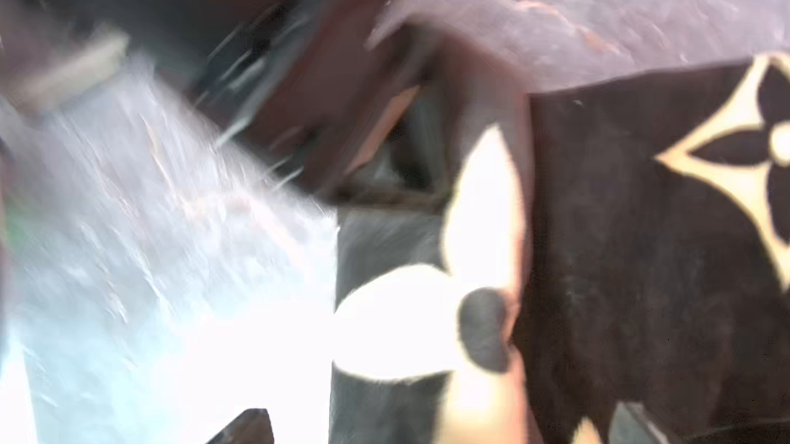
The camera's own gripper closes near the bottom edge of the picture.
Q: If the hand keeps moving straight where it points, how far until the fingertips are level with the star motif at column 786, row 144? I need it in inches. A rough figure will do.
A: 7 inches along the approach axis.
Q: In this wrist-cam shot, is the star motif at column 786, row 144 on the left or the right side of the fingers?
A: Right!
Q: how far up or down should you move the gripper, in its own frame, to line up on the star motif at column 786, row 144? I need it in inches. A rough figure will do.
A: Move 1 inch up.
